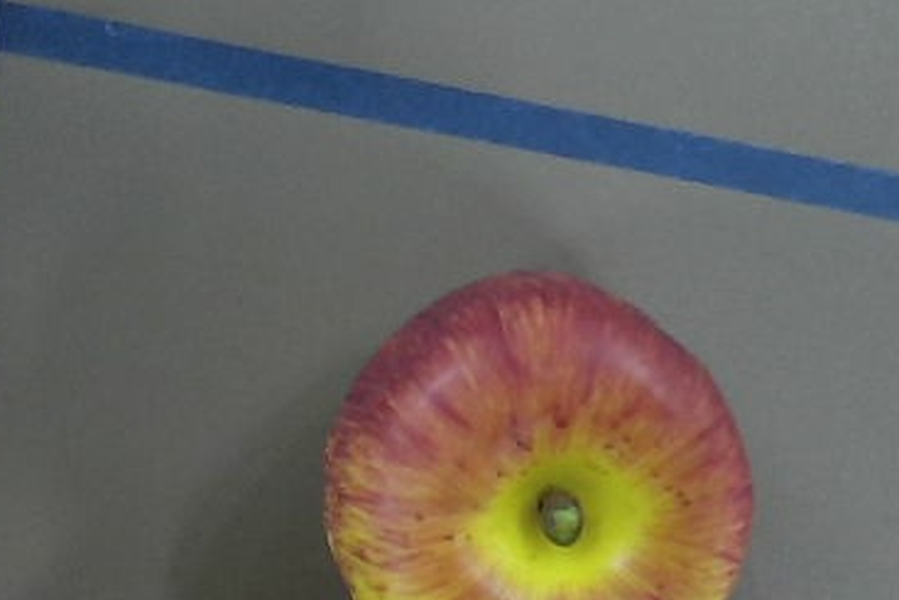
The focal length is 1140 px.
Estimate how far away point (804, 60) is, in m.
0.22
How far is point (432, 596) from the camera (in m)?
0.16
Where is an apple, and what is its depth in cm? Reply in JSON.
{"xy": [540, 498], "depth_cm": 16.2}
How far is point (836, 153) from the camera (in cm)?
22.2
